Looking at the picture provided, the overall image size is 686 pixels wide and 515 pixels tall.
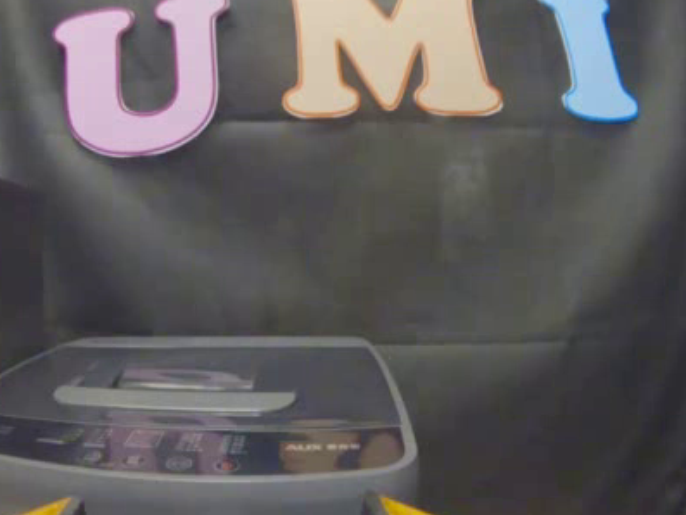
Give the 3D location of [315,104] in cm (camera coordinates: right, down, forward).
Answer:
(-3.3, -24.8, 77.6)

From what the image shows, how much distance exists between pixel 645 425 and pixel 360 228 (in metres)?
0.629

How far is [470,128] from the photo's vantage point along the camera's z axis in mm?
810

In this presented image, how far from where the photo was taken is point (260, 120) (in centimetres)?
79.0

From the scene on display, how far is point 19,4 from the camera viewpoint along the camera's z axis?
795 millimetres

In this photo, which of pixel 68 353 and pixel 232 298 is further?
pixel 232 298

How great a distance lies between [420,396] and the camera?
806 mm

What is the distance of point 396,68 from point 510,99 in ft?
0.608

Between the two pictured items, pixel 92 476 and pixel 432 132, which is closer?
pixel 92 476

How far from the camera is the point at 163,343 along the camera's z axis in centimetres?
62.5

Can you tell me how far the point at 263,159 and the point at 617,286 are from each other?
23.18 inches

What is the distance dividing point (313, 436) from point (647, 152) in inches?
30.43

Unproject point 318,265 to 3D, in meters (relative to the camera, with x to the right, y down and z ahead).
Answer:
(-0.034, 0.012, 0.804)

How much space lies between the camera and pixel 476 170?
812 mm

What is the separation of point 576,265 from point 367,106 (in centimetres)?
41.2

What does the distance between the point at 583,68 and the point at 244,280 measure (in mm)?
671

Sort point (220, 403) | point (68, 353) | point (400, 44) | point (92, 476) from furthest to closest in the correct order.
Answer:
1. point (400, 44)
2. point (68, 353)
3. point (220, 403)
4. point (92, 476)

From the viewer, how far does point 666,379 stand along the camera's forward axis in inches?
33.16

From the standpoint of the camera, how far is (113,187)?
81.4 cm

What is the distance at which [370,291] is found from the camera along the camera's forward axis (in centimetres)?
80.5

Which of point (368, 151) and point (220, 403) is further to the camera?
point (368, 151)

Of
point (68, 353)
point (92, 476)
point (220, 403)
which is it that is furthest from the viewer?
point (68, 353)

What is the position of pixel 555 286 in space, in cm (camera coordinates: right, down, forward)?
(32.5, 4.5, 82.0)
